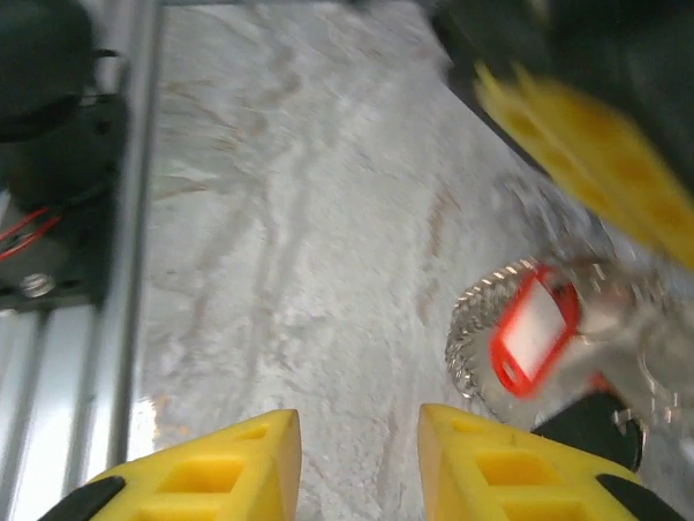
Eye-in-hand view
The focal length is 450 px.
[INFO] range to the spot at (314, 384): 25.0 cm
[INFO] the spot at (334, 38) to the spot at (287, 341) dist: 34.6 cm
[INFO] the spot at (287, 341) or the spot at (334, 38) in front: the spot at (287, 341)
